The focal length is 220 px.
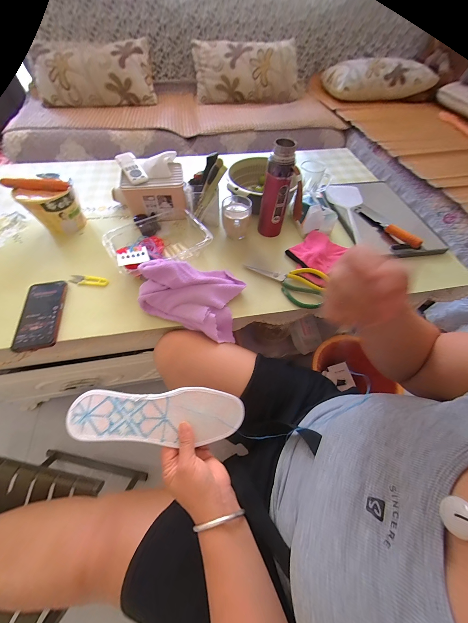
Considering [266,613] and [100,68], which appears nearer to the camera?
[266,613]

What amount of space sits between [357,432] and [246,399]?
0.196 meters

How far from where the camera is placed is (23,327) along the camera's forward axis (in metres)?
0.441

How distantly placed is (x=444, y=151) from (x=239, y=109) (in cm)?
111.9

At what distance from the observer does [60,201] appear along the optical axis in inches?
21.40

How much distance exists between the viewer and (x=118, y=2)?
1.230 meters

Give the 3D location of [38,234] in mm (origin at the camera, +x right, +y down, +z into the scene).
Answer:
(-543, -213, 609)

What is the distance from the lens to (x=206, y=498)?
10.72 inches

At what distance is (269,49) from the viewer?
1310 millimetres

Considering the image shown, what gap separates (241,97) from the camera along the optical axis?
132.2 centimetres

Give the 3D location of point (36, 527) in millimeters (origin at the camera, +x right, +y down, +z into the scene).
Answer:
(-370, 406, 412)

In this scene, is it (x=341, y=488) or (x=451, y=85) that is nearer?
(x=341, y=488)

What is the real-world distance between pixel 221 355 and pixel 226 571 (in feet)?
0.921

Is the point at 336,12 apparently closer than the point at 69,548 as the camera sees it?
No

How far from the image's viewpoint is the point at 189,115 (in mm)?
1271

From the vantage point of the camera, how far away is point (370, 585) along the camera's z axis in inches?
6.92

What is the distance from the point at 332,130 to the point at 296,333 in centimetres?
127.1

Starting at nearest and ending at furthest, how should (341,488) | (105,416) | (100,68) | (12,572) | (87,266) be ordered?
(341,488) → (105,416) → (12,572) → (87,266) → (100,68)

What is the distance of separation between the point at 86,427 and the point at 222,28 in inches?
85.73

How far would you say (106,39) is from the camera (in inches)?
50.11

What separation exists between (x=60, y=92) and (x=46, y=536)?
189.6 cm

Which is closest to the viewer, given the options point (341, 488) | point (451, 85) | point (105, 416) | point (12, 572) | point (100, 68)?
point (341, 488)

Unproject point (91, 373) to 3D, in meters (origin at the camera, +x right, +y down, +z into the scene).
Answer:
(-0.407, 0.177, 0.625)
